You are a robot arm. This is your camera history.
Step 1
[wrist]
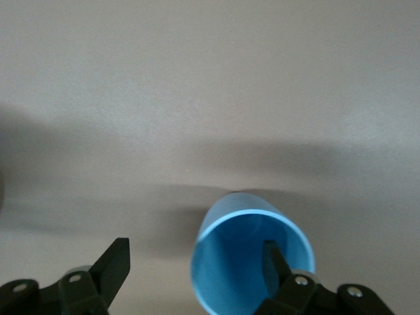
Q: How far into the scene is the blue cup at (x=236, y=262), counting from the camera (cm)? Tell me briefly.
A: The camera is 22.9 cm from the blue cup at (x=236, y=262).
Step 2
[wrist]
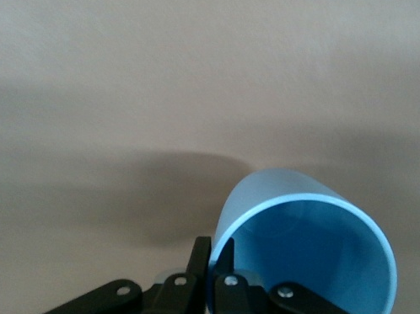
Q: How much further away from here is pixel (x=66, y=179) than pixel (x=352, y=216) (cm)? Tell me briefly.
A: Close to 10.8 cm.
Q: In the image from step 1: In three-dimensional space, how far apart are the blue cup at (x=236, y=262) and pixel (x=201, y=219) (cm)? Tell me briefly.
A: They're about 5.6 cm apart.
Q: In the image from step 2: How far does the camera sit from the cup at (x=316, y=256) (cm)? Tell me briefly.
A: About 18.6 cm.
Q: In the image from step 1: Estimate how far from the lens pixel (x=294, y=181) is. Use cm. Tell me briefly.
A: I'd estimate 25.7 cm.
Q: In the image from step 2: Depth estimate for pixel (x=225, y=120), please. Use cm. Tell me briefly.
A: Estimated at 25.5 cm.
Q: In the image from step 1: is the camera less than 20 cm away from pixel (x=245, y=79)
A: No
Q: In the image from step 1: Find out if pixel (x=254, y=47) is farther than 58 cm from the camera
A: No
